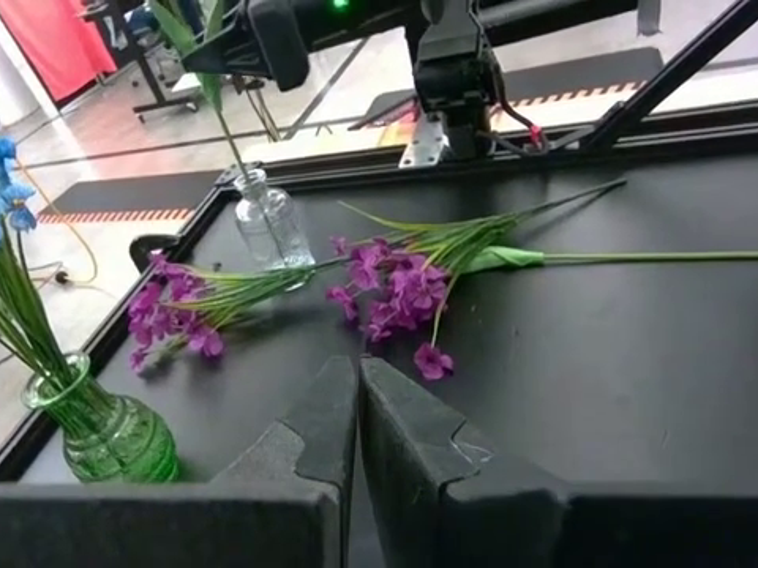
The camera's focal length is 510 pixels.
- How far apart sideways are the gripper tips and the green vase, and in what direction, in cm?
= left: 15.2
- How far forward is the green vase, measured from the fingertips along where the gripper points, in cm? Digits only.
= 21.8
